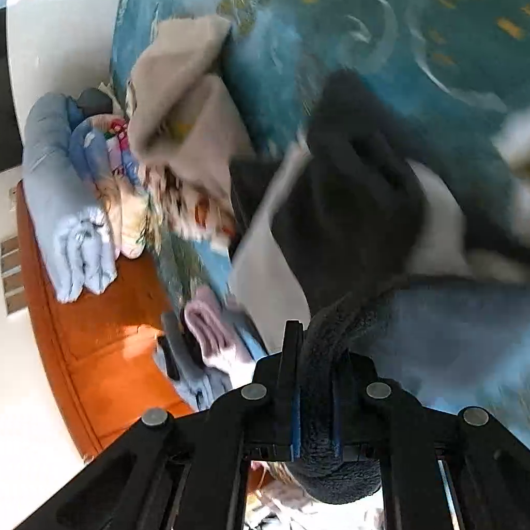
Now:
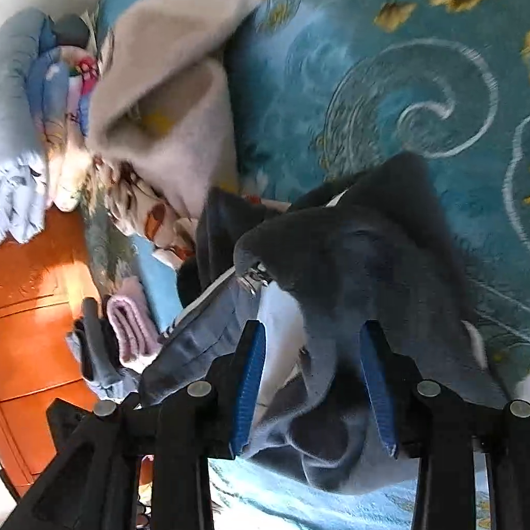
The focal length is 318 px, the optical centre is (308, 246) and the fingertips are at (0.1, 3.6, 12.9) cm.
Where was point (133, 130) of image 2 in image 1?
[164, 141]
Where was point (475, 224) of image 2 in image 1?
[412, 98]
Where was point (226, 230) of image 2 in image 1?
[250, 192]
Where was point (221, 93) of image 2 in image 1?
[221, 95]
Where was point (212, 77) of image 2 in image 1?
[211, 86]
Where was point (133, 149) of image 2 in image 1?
[168, 154]
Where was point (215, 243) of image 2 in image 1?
[245, 205]
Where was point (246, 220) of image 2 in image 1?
[262, 177]
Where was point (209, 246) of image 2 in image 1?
[241, 210]
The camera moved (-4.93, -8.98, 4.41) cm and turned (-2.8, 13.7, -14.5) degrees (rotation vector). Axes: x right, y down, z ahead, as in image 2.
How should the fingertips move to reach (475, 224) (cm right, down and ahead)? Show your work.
Match in image 1: (412, 98)
Lens distortion: too large to triangulate
Estimated depth ≈ 17.3 cm
Right of the camera ≈ 10.1 cm
Down from the camera ≈ -1.3 cm
Offset = (right, down, depth) − fingertips = (10.1, -1.3, 17.3) − (0.1, 3.6, 12.9) = (10.0, -4.9, 4.4) cm
Is that point where the fingertips would close? no
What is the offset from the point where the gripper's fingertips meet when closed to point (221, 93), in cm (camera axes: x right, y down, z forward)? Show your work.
Match in image 1: (221, 95)
Lens distortion: too large to triangulate
Estimated depth ≈ 26.0 cm
Right of the camera ≈ -8.1 cm
Down from the camera ≈ -14.1 cm
Offset = (right, down, depth) − fingertips = (-8.1, -14.1, 26.0) − (0.1, 3.6, 12.9) = (-8.2, -17.7, 13.1) cm
Is that point where the fingertips would close? no
